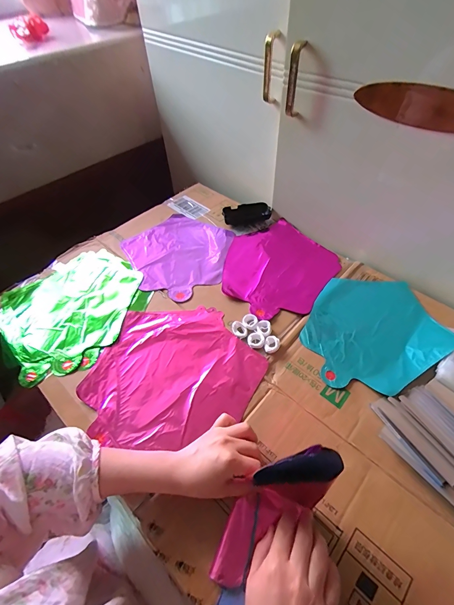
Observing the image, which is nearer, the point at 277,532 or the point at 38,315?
the point at 277,532

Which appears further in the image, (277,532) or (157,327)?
(157,327)

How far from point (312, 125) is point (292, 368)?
1.464ft

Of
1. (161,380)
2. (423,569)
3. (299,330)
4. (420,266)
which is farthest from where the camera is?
(420,266)

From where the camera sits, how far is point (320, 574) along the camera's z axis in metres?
0.297

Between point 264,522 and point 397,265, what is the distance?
1.743 ft

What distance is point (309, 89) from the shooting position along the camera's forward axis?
0.506m

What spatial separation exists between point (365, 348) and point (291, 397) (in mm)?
158

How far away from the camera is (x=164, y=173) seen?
1.112m

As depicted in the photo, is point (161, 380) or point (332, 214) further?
point (332, 214)

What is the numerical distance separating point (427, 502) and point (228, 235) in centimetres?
57.0

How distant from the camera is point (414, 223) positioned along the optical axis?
0.616m

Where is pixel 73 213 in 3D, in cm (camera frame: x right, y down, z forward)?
(-52.3, -30.3, 102.2)

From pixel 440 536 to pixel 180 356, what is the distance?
1.302ft

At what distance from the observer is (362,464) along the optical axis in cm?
38.7

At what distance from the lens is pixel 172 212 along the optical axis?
2.480ft

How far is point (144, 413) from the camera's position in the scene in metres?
0.437

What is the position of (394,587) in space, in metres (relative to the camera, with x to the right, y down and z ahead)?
(0.179, 0.304, 0.320)

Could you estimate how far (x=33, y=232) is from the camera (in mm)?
1027

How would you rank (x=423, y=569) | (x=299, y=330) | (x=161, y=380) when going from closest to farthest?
(x=423, y=569) → (x=161, y=380) → (x=299, y=330)

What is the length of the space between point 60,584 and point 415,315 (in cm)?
60.0

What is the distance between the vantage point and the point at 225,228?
2.330 ft

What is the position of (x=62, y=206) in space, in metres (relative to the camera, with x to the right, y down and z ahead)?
(-0.528, -0.308, 0.964)
